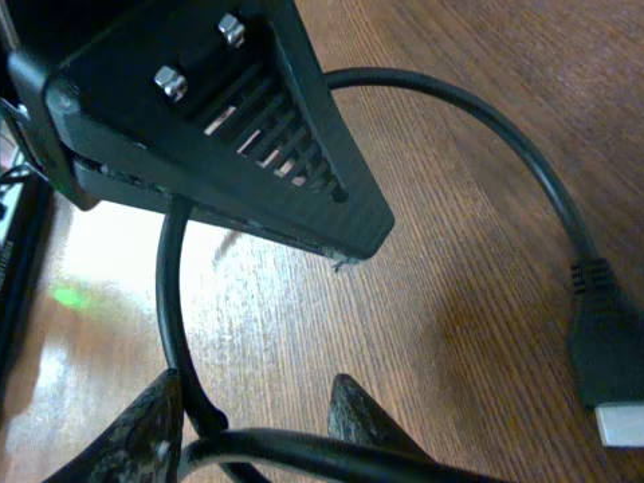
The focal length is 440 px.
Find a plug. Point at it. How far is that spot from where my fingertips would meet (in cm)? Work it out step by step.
Where the fingertips would meet: pixel (258, 399), depth ≈ 9.5 cm
Plug: pixel (619, 350), depth ≈ 11.9 cm
Forward = object depth - fingertip depth = 11.9 - 9.5 = 2.4 cm
Right of the fingertips ≈ 9.9 cm
Down from the fingertips ≈ -0.4 cm
Straight-line distance = √(forward² + right² + down²) = √(2.4² + 9.9² + (-0.4)²) = 10.2 cm
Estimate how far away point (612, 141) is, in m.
0.16
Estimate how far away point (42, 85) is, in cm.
8.4
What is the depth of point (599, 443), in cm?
11.9
